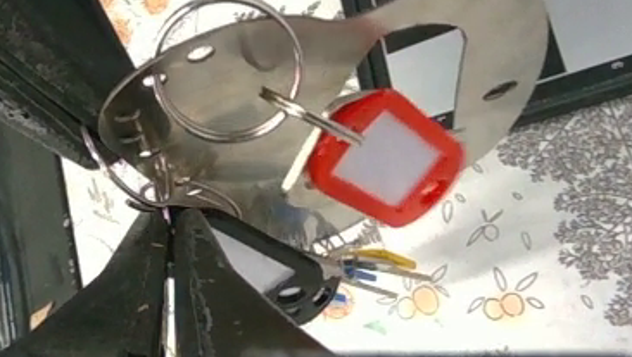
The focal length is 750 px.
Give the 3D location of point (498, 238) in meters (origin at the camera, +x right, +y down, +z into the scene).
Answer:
(0.076, 0.026, 0.346)

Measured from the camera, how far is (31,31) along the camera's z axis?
0.11 metres

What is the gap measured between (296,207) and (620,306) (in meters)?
0.21

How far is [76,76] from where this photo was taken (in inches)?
4.69

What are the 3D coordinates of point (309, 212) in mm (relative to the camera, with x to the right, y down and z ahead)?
(-2, 7, 164)

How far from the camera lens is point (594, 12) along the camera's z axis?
0.33 m

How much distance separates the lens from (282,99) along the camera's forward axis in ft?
0.43

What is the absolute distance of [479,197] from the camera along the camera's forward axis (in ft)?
1.16

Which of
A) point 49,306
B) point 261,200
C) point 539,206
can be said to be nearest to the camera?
point 261,200

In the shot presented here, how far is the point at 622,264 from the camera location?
0.33m

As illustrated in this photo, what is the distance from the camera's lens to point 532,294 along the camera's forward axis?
336 mm

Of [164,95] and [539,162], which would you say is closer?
[164,95]

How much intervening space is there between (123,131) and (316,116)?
0.04m

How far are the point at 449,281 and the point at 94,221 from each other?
219 millimetres

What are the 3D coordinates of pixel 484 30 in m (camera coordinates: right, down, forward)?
(0.032, -0.029, 0.153)

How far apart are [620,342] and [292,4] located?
22.7cm

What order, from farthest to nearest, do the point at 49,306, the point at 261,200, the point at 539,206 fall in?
the point at 49,306
the point at 539,206
the point at 261,200

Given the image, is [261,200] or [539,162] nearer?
[261,200]

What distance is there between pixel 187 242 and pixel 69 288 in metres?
0.36

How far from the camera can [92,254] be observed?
445 millimetres

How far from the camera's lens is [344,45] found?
134mm

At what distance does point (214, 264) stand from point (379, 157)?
0.05m

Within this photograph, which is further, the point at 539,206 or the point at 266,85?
the point at 539,206
